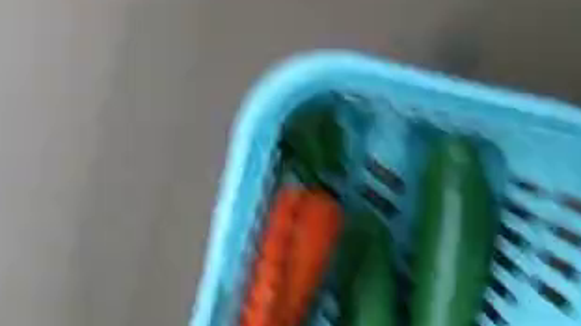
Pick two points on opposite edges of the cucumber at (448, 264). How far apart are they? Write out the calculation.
Real span ~ 4.5 cm
Opposite edges: (417, 262), (489, 267)
Span in the image = sqrt((489 - 417)**2 + (267 - 262)**2) = 72 px
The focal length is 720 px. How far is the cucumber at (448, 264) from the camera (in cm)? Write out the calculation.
Depth = focal length * real span / span in the image = 720 * 4.5 / 72 = 45.0 cm
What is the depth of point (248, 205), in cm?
34.5
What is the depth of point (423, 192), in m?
0.464
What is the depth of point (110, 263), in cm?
50.4
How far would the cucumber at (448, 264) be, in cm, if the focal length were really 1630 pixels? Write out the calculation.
Depth = focal length * real span / span in the image = 1630 * 4.5 / 72 = 101.9 cm
